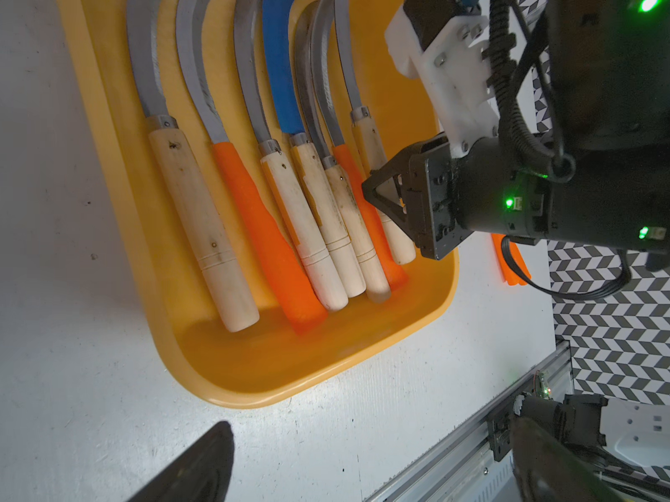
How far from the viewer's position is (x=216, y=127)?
21.7cm

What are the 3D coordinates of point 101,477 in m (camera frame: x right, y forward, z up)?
(-0.136, 0.166, -0.124)

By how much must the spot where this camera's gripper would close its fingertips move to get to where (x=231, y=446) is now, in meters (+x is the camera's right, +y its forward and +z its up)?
(-0.041, 0.004, -0.009)

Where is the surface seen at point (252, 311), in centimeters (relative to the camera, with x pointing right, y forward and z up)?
(-5.7, 20.1, -4.1)

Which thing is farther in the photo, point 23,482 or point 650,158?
point 23,482

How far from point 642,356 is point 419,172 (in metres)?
0.706

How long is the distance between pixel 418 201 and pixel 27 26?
239mm

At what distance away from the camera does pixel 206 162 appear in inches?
8.51

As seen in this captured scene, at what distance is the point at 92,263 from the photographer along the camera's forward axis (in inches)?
6.89

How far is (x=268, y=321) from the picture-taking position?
0.749 ft

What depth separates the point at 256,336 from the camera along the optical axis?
0.721 feet

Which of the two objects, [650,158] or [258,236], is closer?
[650,158]

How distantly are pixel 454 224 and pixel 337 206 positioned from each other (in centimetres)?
10.0

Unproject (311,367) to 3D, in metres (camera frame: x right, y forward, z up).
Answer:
(-0.014, 0.184, -0.073)

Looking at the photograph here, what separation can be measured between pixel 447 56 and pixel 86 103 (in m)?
0.175

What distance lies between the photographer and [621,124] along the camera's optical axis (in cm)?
10.2

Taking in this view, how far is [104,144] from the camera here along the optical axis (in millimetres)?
122

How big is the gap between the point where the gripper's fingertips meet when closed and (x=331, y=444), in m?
0.200

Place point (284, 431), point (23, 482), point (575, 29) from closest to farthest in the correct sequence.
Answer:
point (575, 29)
point (23, 482)
point (284, 431)

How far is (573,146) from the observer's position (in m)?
0.118

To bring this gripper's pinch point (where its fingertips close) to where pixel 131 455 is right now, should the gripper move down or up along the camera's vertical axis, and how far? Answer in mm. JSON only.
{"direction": "down", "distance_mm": 64}

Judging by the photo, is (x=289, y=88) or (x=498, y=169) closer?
(x=498, y=169)

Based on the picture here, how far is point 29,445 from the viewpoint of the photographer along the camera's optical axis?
0.153 m

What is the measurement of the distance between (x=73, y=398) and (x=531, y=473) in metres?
0.222

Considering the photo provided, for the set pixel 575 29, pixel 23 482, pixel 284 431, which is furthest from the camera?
pixel 284 431

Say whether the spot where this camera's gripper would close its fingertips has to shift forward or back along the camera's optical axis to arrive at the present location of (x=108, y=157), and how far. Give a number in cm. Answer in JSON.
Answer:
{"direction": "forward", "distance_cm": 3.0}

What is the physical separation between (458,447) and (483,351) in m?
0.133
